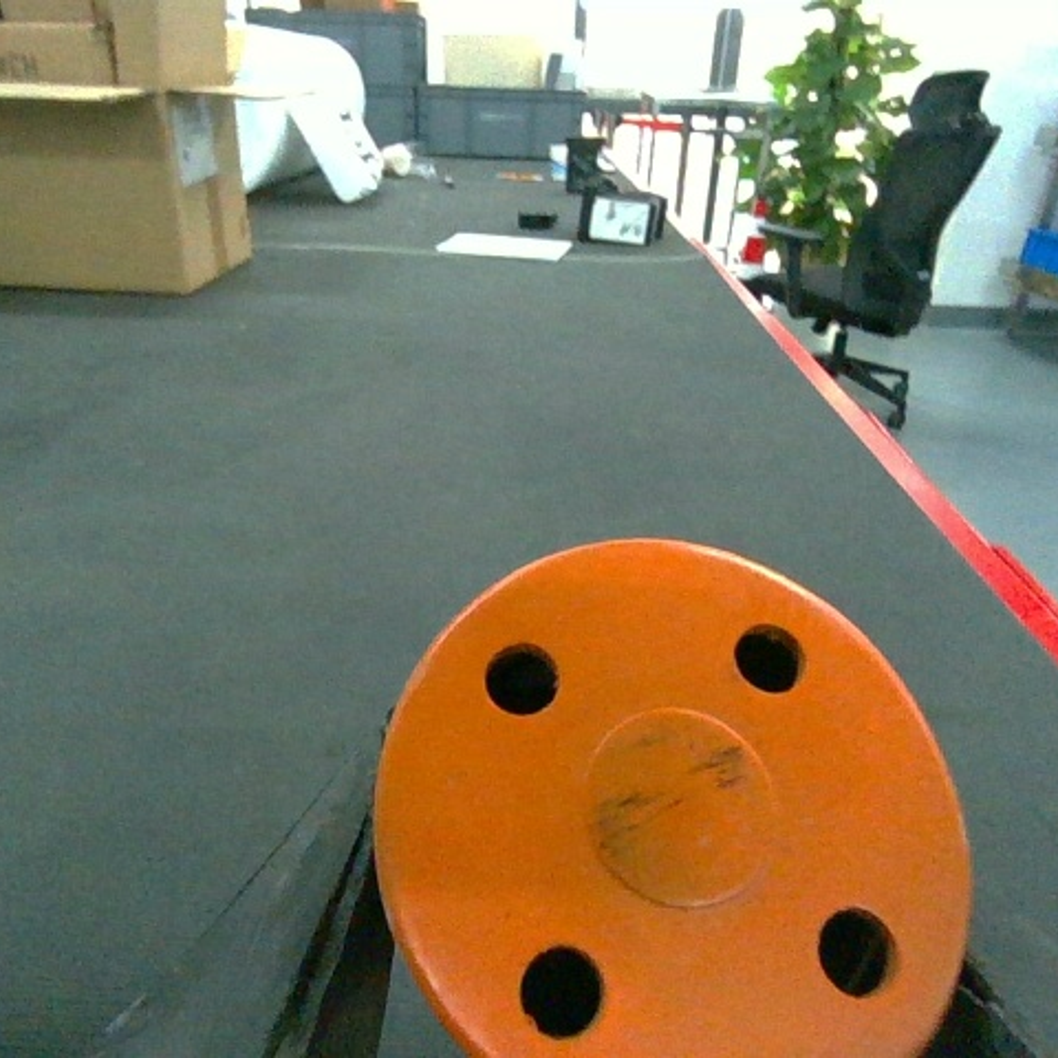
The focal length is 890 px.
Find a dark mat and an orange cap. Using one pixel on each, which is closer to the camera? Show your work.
Dark mat: at (111, 530), depth ≈ 61.6 cm
Orange cap: at (673, 805), depth ≈ 6.8 cm
Compare the depths: 6.8 < 61.6
Closer: orange cap
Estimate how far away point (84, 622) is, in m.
0.514
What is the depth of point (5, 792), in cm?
39.5
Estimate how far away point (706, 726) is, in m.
0.070
